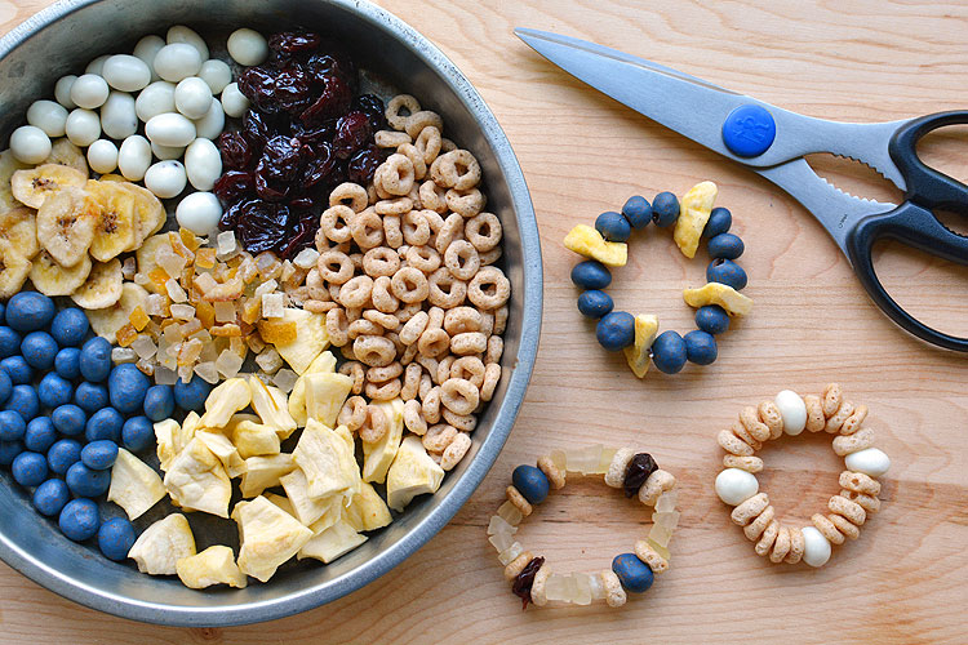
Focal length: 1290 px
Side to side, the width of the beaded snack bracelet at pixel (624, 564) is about 6.3 centimeters.
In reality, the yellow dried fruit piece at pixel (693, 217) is 1.0 centimeters wide.
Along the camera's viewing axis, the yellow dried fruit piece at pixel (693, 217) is 43.3 centimeters out.
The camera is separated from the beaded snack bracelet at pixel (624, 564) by 42.9 centimeters.
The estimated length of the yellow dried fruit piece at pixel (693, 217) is 2.5 centimeters.
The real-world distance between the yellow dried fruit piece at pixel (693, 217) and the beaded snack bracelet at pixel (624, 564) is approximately 11.9 centimeters.
